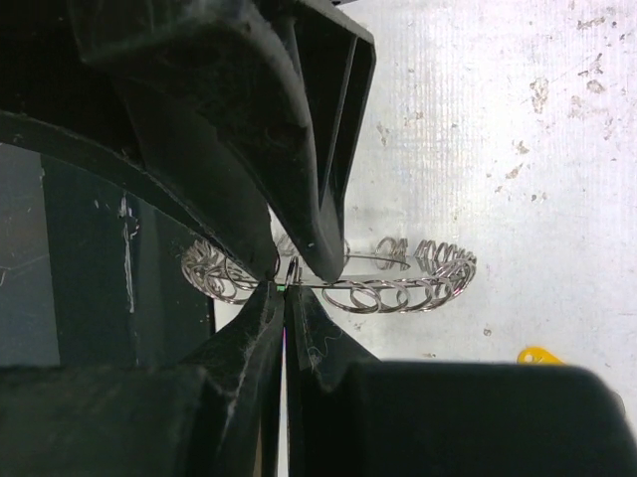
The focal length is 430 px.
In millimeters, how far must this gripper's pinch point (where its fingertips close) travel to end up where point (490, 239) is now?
193

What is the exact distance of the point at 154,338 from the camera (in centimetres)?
33.1

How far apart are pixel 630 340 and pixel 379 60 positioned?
246 millimetres

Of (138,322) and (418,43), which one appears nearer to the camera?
(418,43)

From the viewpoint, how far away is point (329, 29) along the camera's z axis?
109mm

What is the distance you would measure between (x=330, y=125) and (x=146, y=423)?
0.343ft

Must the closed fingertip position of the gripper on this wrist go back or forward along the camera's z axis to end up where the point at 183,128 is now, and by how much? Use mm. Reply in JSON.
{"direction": "back", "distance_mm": 38}

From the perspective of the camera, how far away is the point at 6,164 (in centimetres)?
33.2

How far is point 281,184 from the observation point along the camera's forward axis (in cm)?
10.4

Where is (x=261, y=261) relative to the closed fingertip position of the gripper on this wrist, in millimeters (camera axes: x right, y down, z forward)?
(-8, -10, 0)

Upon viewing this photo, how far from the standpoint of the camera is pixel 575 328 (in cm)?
29.3

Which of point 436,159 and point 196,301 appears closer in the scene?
point 436,159

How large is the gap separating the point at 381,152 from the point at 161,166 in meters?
0.21

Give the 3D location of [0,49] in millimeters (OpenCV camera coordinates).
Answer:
(-55, -33, 70)

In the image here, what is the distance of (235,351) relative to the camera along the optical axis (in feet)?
0.28

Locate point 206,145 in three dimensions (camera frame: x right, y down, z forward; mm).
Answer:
(-32, -26, 120)

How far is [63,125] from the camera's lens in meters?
0.08

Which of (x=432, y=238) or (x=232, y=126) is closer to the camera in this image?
(x=232, y=126)

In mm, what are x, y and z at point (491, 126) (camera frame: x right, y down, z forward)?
(112, -73, 287)

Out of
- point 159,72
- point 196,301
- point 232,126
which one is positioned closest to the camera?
point 159,72

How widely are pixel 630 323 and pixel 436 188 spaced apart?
151 millimetres

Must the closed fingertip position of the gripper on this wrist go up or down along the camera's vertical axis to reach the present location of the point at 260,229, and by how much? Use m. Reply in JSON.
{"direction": "up", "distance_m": 0.021}

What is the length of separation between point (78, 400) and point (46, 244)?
0.36 metres

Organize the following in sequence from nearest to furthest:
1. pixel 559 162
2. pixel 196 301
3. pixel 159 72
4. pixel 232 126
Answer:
pixel 159 72
pixel 232 126
pixel 559 162
pixel 196 301

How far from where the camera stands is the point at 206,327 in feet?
1.07

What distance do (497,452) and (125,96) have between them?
0.10 metres

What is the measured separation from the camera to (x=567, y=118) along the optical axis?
28.1cm
